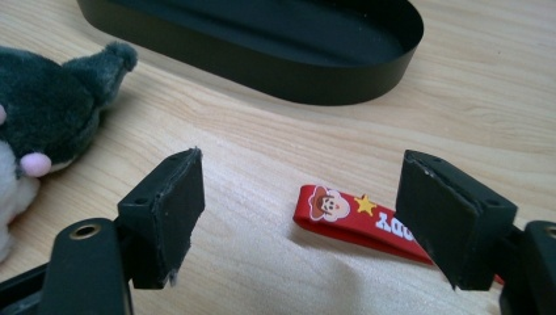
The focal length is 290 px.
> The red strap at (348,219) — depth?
118 mm.
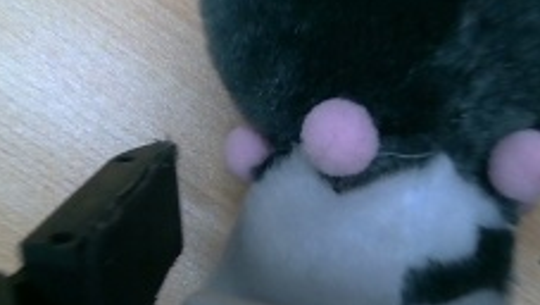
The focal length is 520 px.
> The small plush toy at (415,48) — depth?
59 mm.
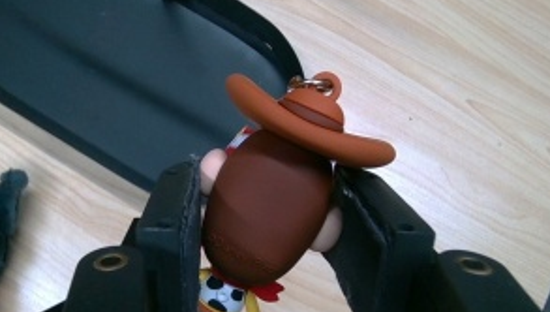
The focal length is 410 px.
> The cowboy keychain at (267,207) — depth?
92 mm.
